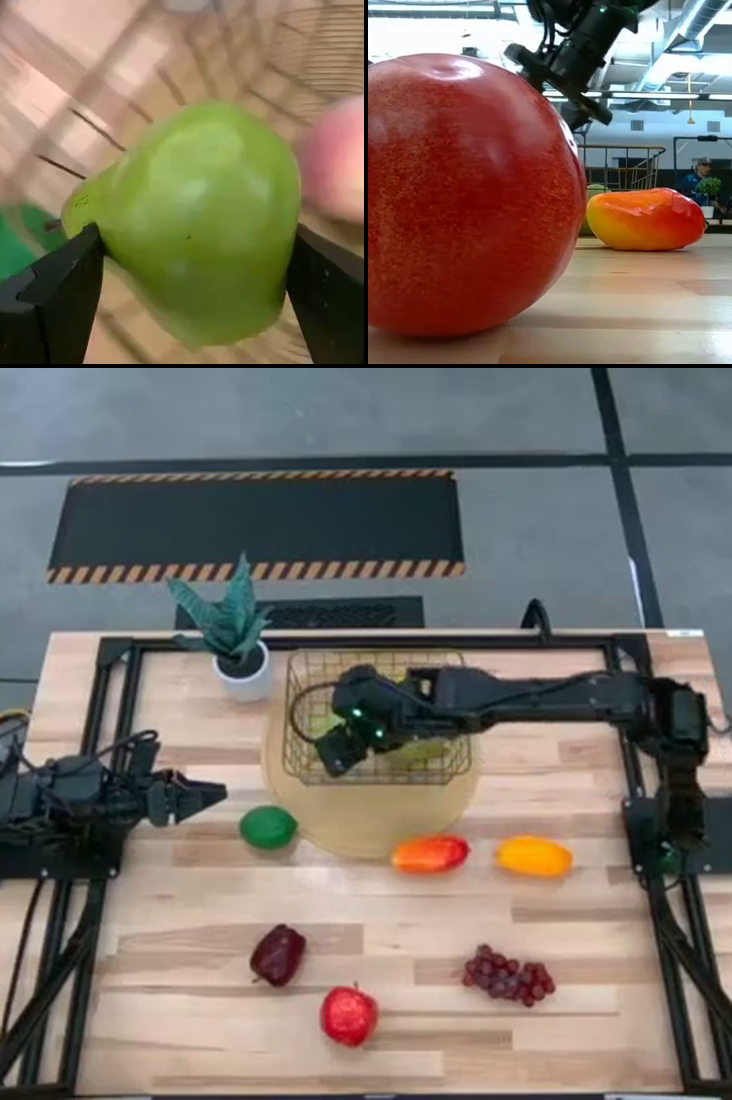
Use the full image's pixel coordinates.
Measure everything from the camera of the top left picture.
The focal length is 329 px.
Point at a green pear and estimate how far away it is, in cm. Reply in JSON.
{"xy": [198, 222], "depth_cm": 7.9}
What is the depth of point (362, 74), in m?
0.246
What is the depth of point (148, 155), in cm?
8.8
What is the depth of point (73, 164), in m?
0.303
